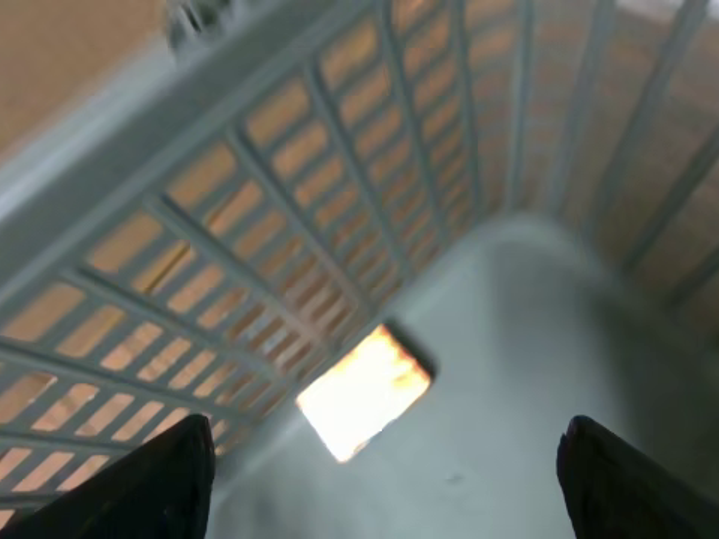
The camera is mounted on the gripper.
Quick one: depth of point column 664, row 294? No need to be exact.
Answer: 0.29 meters
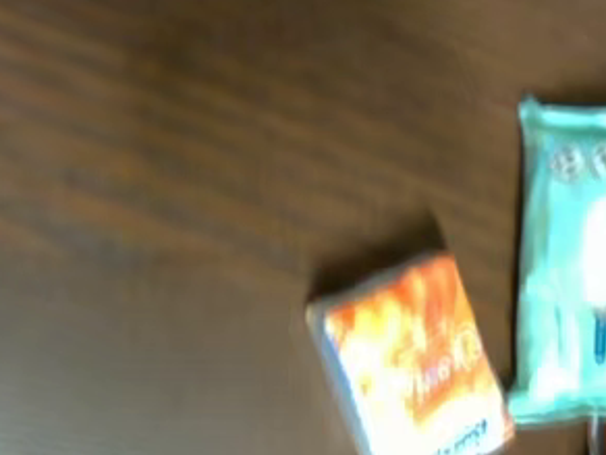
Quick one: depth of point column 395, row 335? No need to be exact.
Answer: 0.22 meters
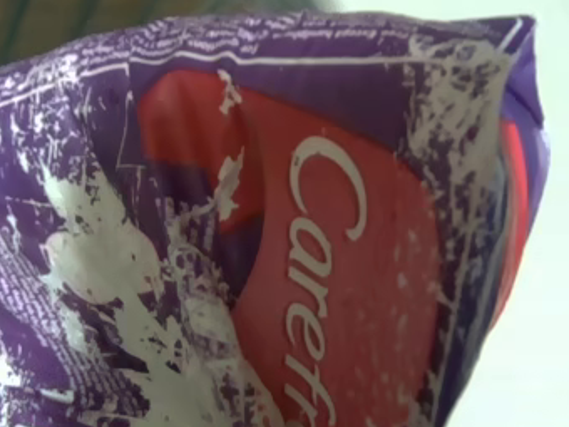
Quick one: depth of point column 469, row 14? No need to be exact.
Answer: 0.51 meters
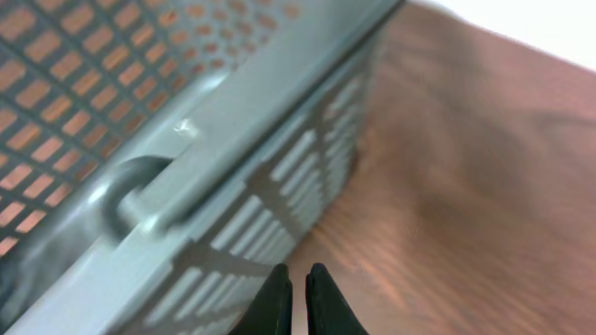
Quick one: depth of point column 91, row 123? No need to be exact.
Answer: 0.32 meters
